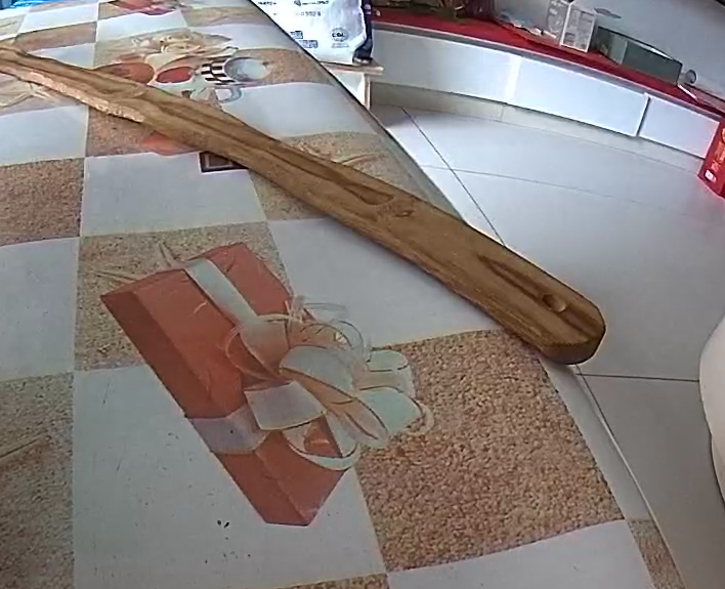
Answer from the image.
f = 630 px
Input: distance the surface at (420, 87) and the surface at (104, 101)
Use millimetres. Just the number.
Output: 1727
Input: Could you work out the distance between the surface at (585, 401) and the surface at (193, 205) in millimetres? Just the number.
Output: 143
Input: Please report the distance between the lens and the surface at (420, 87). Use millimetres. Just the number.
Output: 1879
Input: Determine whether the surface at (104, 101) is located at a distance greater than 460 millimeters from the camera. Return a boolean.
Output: false
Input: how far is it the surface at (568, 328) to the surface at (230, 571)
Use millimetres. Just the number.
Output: 116
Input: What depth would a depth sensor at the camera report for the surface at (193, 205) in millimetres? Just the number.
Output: 218
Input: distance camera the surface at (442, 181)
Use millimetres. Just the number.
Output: 1538
